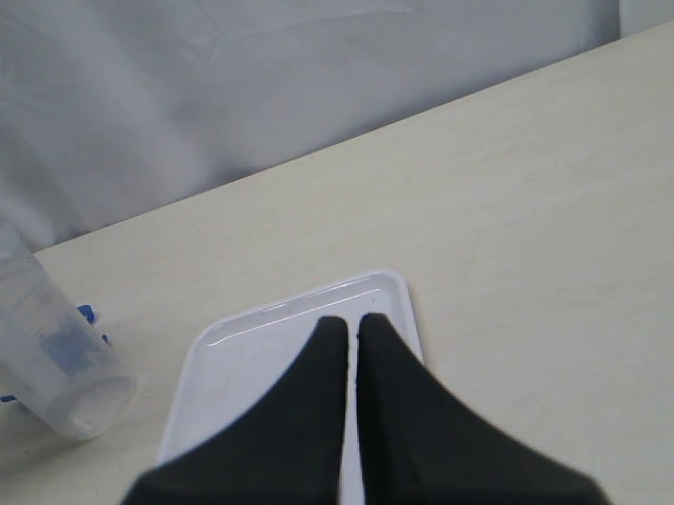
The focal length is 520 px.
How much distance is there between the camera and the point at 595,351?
1.031 feet

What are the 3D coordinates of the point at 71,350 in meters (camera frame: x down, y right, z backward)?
(0.091, -0.203, -0.400)

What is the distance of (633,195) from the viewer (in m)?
0.413

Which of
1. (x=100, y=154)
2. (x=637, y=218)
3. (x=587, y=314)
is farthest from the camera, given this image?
(x=100, y=154)

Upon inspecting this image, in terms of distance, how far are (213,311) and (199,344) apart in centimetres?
5.0

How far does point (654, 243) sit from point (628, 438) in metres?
0.156

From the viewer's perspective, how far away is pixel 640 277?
1.135 feet

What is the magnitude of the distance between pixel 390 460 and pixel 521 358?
29.2 centimetres

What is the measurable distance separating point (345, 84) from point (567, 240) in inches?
14.98

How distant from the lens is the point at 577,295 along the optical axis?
35.3 cm

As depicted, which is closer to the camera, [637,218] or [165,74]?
[637,218]

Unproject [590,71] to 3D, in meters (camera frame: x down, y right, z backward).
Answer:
(-0.189, 0.298, -0.616)

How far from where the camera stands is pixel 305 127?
0.709 m

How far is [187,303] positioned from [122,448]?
6.16 inches

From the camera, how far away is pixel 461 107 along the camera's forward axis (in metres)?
0.663

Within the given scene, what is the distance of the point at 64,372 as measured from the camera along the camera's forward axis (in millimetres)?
397

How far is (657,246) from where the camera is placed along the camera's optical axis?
0.361 metres

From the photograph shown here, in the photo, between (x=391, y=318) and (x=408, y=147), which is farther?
(x=408, y=147)

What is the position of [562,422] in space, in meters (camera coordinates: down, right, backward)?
(0.105, 0.124, -0.287)

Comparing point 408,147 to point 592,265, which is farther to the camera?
point 408,147

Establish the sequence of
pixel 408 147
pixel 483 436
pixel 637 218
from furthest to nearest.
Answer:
pixel 408 147, pixel 637 218, pixel 483 436

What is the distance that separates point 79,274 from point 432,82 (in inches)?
20.61

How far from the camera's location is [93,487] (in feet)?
1.248
